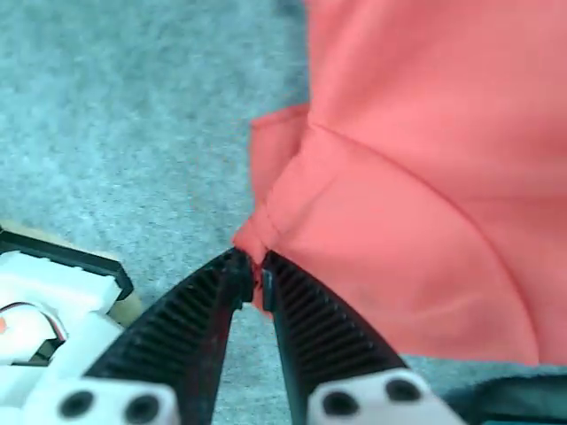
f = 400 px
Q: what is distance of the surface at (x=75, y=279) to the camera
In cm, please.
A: The camera is 18.2 cm from the surface at (x=75, y=279).
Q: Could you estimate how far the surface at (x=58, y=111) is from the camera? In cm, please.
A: The depth is 14.9 cm.
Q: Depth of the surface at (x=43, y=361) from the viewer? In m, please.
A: I'd say 0.193 m.
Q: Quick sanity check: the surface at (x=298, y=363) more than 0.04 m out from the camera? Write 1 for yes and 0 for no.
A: 1
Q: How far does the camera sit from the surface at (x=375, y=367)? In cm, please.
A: I'd say 8.5 cm.
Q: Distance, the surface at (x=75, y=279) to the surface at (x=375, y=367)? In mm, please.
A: Around 149 mm.
